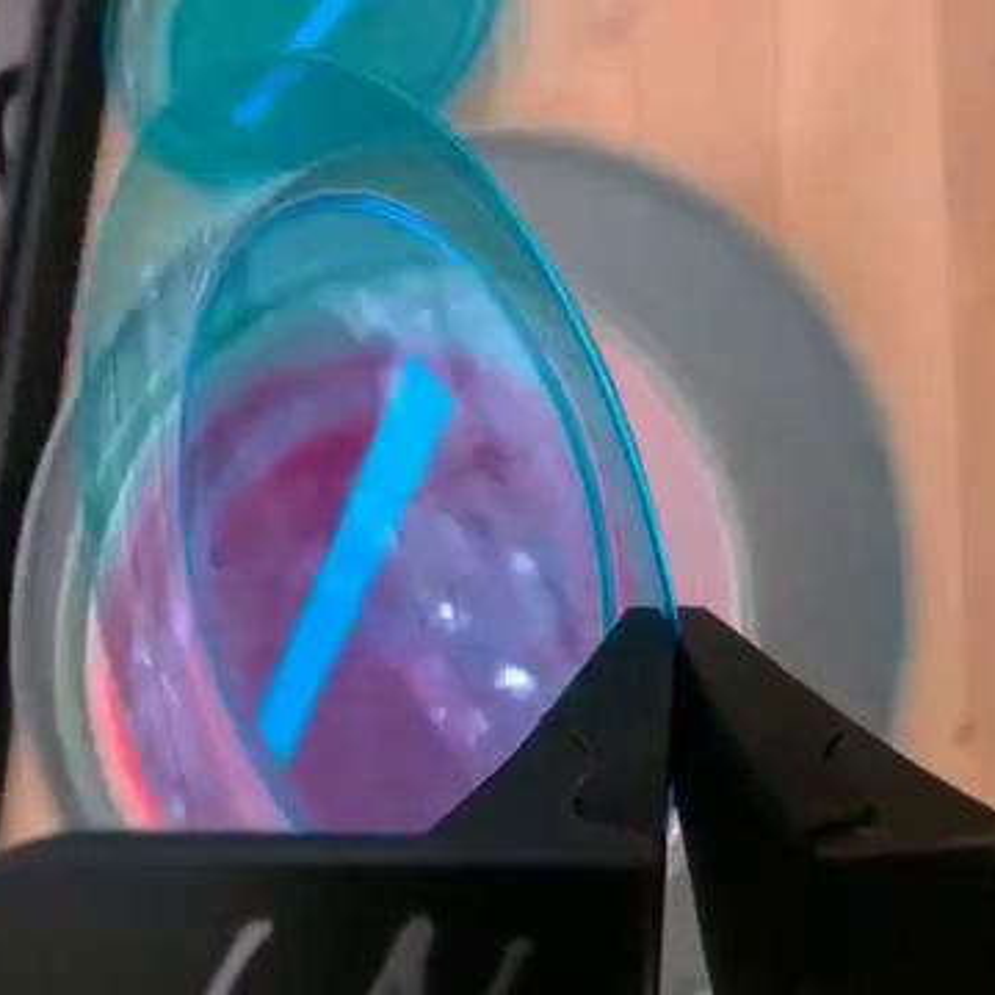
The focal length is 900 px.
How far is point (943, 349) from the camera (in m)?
0.25
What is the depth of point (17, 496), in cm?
30.0
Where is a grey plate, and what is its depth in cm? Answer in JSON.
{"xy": [667, 266], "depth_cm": 25.9}
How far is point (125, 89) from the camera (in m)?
0.33
